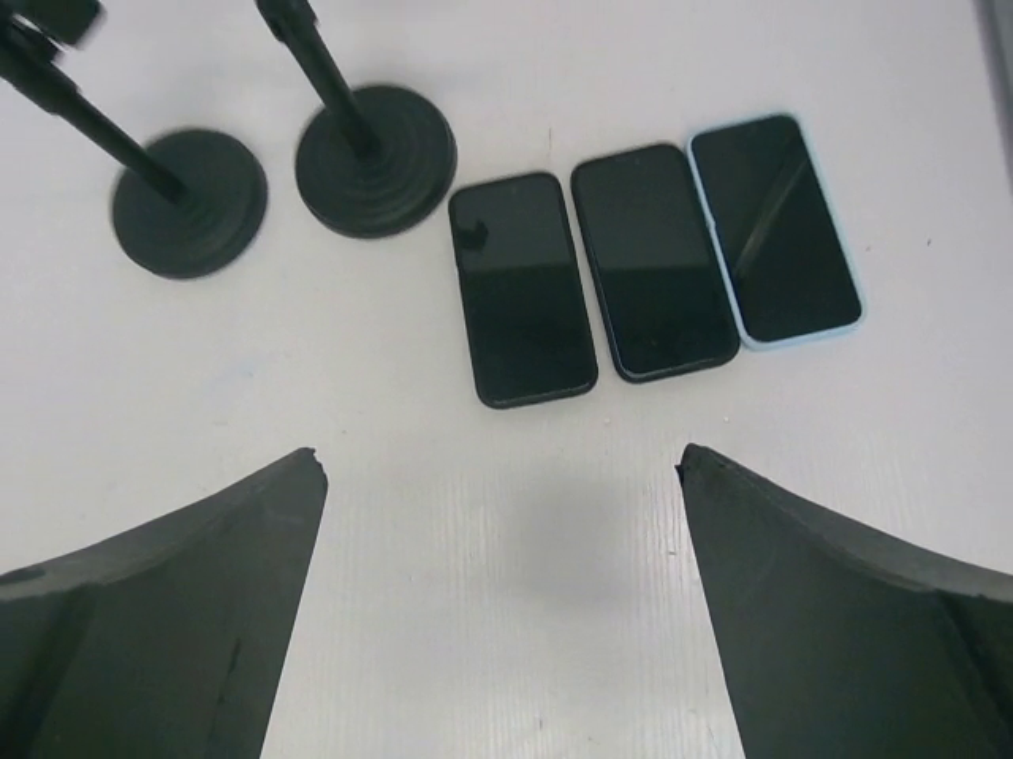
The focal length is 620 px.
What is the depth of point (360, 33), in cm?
45.3
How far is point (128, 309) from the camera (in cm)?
42.8
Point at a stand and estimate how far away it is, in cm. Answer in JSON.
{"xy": [377, 154], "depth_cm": 40.9}
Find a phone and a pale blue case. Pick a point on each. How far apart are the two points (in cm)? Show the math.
Phone: pixel (523, 296), depth ~ 38.6 cm
Pale blue case: pixel (751, 340), depth ~ 36.5 cm
Difference in the image plane ~ 13.8 cm
Depth difference = 38.6 - 36.5 = 2.1 cm
Straight-line distance = sqrt(difference in the image plane**2 + depth difference**2) = sqrt(13.8**2 + 2.1**2) = 14.0 cm
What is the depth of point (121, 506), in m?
0.399
